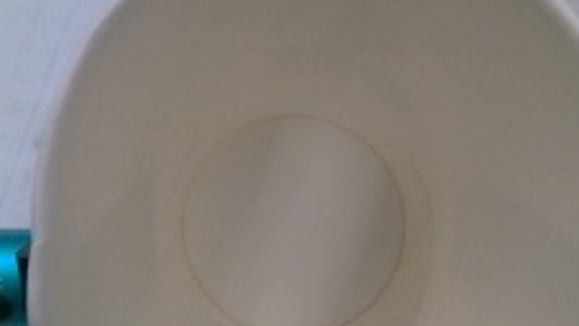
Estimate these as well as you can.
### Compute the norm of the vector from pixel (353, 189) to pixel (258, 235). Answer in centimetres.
roughly 2.3 cm

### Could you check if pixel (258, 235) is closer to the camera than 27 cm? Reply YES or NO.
YES

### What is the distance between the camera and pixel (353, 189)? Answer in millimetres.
122 mm from the camera.

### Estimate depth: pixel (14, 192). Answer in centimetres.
I'd estimate 15.8 cm.

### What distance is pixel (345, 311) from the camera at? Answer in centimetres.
11.7 cm, roughly.

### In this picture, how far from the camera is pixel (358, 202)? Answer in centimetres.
Depth: 12.1 cm.

